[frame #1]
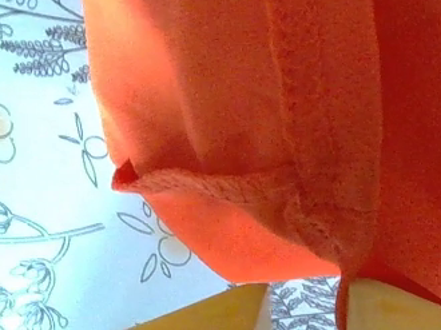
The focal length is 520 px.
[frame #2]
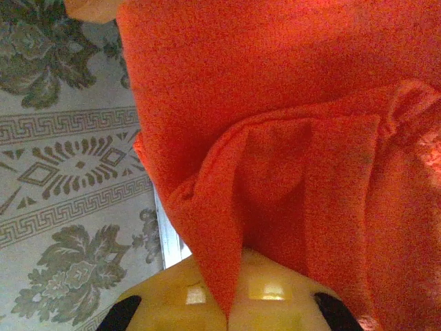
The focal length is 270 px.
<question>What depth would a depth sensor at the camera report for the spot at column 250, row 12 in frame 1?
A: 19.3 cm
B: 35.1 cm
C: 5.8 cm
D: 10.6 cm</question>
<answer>D: 10.6 cm</answer>
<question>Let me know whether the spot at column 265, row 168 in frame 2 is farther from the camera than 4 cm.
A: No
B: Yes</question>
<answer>B: Yes</answer>
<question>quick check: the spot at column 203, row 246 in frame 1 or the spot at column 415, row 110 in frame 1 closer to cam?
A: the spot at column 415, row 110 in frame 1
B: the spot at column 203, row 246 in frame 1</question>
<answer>A: the spot at column 415, row 110 in frame 1</answer>
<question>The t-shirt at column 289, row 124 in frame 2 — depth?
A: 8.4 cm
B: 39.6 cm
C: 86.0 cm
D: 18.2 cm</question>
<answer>A: 8.4 cm</answer>
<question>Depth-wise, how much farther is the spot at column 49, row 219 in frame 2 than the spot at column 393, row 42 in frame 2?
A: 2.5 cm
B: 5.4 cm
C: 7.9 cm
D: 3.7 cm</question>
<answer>C: 7.9 cm</answer>
